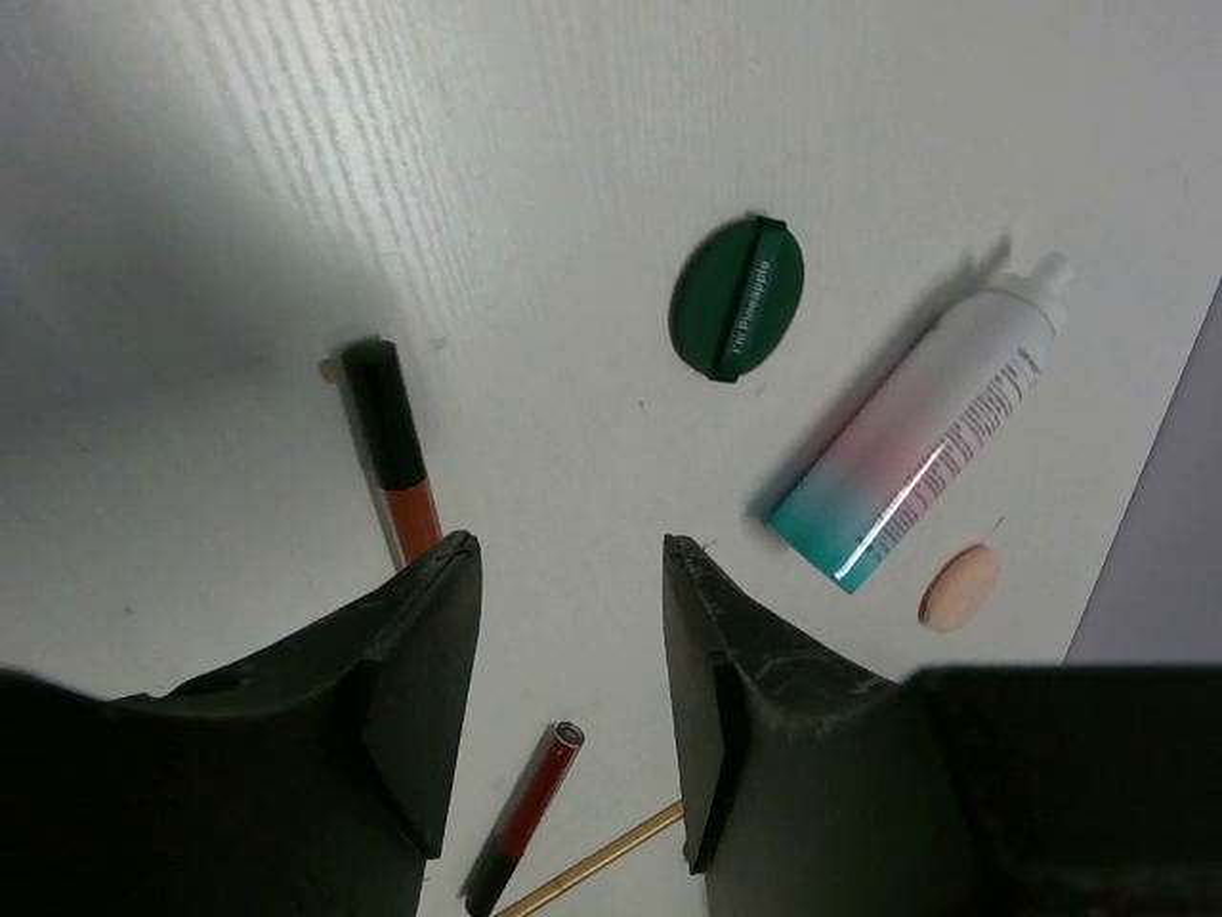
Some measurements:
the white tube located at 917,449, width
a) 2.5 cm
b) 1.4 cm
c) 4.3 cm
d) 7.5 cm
c)

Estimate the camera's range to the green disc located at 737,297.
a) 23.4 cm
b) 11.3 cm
a)

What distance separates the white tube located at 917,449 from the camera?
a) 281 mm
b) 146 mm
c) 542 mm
a)

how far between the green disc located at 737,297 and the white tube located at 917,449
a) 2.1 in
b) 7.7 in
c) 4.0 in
c)

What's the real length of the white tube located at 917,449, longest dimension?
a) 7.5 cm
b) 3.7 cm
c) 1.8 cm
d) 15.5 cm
d)

